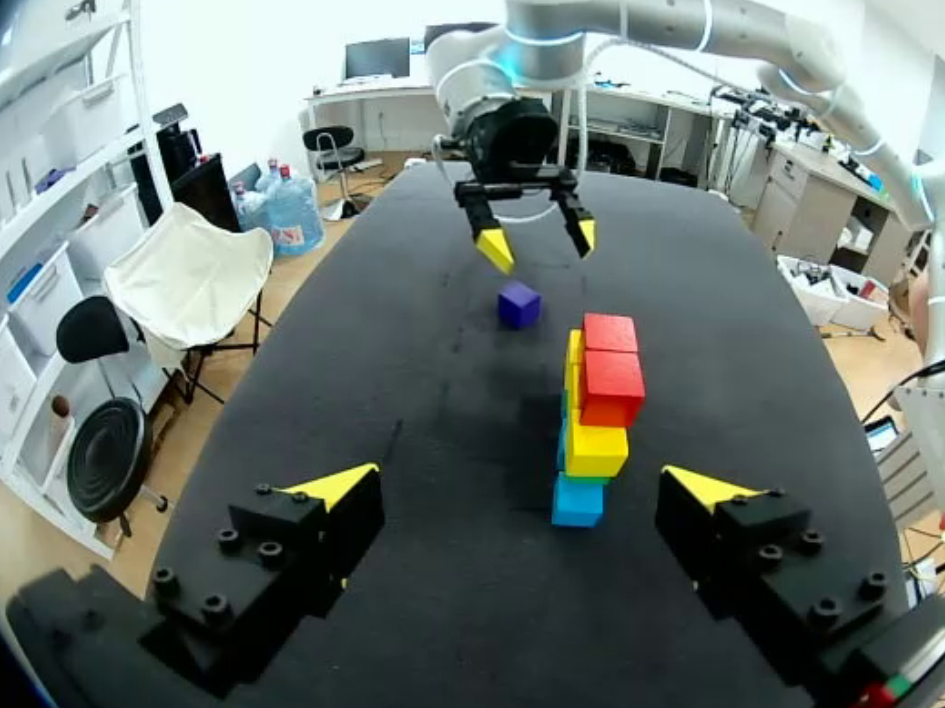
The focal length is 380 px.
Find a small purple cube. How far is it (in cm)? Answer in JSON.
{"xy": [519, 304], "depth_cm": 37.6}
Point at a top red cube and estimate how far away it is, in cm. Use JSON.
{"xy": [607, 332], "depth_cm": 22.3}
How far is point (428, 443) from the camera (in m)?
0.292
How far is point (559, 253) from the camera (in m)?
0.502
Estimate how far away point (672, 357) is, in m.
0.374
